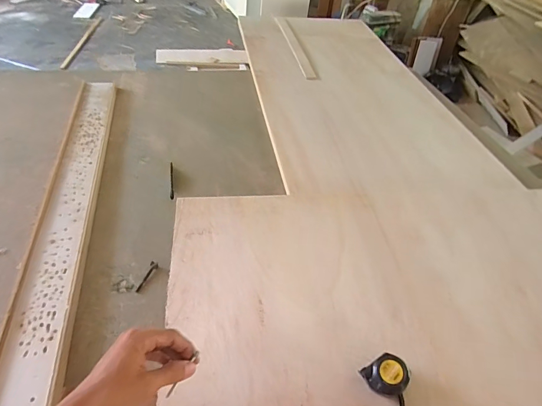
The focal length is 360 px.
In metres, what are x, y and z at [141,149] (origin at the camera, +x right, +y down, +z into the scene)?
(-0.383, -0.157, 1.063)

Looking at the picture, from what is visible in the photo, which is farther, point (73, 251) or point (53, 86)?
point (53, 86)

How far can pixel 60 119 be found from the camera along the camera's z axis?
1.083m

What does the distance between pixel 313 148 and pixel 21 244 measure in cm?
78.4

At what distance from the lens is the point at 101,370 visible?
1.212ft

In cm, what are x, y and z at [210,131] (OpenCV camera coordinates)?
(-19.9, -23.6, 118.7)

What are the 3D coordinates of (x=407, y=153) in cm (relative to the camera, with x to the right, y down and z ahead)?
(39.6, -14.4, 104.3)

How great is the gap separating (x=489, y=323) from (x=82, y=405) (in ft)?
2.235

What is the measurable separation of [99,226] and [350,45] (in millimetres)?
1375

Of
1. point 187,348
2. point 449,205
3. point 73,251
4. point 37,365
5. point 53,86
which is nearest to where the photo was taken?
point 187,348

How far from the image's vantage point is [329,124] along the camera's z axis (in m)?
1.172

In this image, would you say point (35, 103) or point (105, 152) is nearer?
point (105, 152)

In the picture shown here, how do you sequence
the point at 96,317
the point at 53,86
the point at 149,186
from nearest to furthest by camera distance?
the point at 96,317
the point at 149,186
the point at 53,86

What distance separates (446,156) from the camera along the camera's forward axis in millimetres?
1025

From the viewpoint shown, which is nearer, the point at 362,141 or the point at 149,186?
the point at 149,186

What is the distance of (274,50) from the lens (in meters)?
1.551

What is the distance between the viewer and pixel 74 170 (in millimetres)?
952

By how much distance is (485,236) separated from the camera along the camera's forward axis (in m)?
0.813

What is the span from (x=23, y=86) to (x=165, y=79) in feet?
1.541

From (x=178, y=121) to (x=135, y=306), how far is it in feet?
2.215

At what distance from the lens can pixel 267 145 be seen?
1.143 meters

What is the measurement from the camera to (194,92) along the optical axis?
1.344m

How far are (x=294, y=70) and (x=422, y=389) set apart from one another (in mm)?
1200
